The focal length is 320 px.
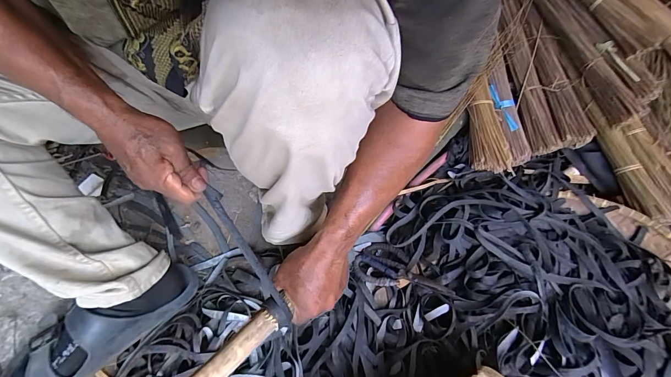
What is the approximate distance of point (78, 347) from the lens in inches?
17.76

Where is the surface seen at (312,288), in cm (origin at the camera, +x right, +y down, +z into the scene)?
(-3.0, 12.9, 41.0)

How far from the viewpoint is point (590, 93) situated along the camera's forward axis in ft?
2.190

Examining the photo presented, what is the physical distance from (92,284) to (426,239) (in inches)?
22.18

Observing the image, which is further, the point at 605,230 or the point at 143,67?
the point at 605,230

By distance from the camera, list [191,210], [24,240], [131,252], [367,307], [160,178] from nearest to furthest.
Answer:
1. [160,178]
2. [24,240]
3. [131,252]
4. [367,307]
5. [191,210]

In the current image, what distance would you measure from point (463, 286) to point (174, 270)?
521 mm

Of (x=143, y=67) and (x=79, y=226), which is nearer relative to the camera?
(x=143, y=67)

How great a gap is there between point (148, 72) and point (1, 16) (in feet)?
0.381

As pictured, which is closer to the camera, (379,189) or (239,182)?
(379,189)

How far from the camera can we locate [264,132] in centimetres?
22.0

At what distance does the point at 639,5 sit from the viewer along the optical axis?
0.614 metres

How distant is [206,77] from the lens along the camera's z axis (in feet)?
0.708

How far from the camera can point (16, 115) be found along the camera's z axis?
0.380m

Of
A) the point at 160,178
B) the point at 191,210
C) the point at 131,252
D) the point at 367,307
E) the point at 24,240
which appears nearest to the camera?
the point at 160,178

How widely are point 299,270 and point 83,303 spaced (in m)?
0.319

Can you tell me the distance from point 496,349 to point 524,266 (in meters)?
0.160

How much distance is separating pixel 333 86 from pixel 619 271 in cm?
68.1

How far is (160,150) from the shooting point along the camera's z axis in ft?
1.145

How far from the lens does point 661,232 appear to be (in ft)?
1.961

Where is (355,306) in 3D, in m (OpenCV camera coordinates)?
(0.036, 0.211, 0.568)

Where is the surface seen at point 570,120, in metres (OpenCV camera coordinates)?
(0.506, -0.148, 0.687)

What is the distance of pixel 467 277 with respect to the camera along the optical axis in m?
0.609
